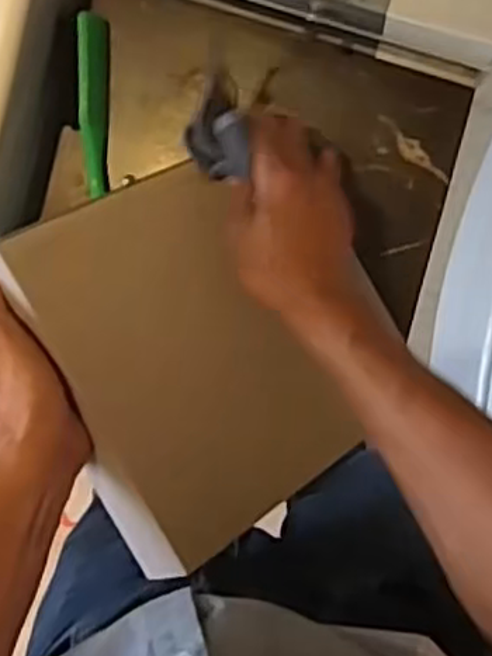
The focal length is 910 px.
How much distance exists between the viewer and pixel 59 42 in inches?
26.87

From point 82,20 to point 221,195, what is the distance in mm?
208

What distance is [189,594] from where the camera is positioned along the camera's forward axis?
42.9 centimetres

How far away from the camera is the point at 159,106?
723mm

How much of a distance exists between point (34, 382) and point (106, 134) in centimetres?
27.0

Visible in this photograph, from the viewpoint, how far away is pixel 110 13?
0.693 m

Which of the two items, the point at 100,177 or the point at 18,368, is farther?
the point at 100,177

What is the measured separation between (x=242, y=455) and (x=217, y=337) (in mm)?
74

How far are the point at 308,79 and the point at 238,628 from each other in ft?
1.495

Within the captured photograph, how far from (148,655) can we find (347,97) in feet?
1.506

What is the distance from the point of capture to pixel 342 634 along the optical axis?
41.7cm

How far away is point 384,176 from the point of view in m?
0.687

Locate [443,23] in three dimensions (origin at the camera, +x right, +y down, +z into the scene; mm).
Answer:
(120, -185, 547)

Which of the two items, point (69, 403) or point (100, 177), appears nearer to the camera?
point (69, 403)

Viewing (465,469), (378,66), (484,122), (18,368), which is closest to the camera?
(465,469)

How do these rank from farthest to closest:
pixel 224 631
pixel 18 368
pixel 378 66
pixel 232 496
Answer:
pixel 378 66
pixel 232 496
pixel 18 368
pixel 224 631

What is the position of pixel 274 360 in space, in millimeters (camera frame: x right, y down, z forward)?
(18, 20, 557)

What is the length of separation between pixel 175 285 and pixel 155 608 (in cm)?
19.8

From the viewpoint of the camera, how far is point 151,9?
69.3 centimetres

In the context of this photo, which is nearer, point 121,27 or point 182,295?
point 182,295

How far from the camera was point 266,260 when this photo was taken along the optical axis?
0.537 m

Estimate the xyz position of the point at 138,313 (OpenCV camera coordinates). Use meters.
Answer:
(-0.064, -0.008, 0.546)

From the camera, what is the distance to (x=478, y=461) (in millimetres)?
445
